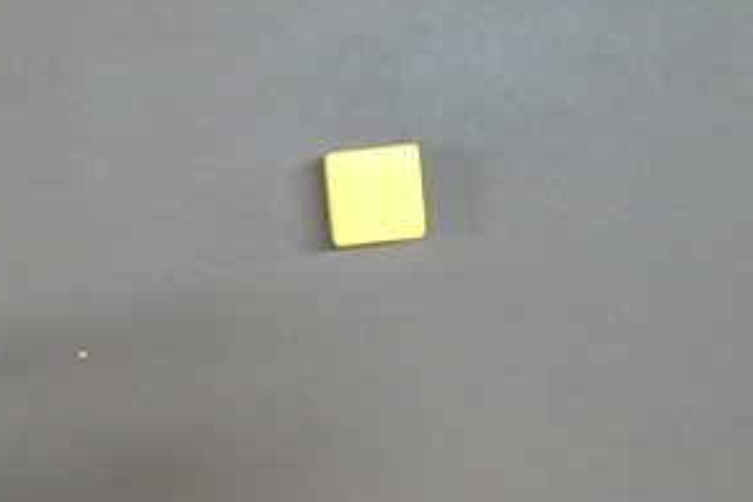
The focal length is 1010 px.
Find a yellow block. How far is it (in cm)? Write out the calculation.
Location: (373, 195)
Edges: (322, 202), (425, 190)
Size in the image = sqrt((425 - 322)**2 + (202 - 190)**2) = 104 px
Physical size ~ 5.4 cm
Distance from the camera = focal length * physical size / size in the image = 1010 * 5.4 / 104 = 52.4 cm
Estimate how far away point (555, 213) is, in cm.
57.5
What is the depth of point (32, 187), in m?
0.58
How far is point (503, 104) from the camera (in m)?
0.57
